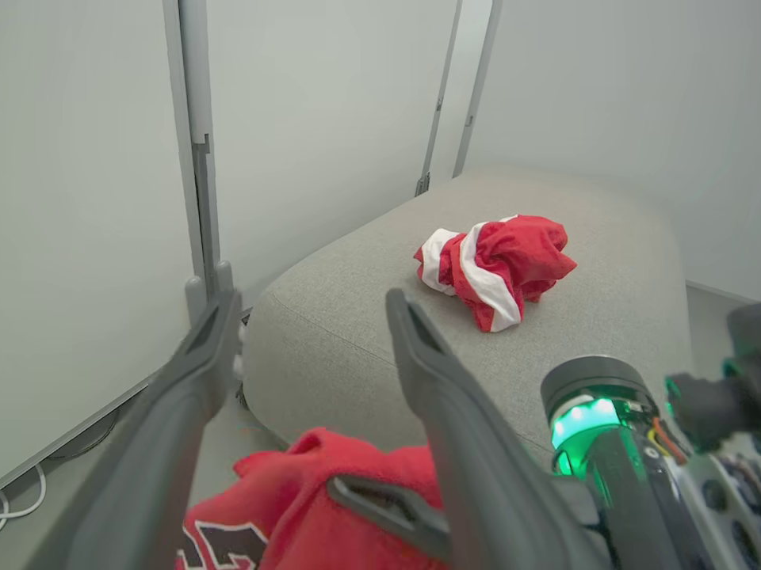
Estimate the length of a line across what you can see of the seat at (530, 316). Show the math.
Actual span ≈ 59.3 cm
Edges: (263, 290), (689, 332)
Span in pixels = √((689 - 263)² + (332 - 290)²) = 428 px
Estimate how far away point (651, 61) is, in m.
1.029
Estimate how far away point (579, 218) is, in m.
0.791
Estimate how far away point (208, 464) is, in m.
0.668
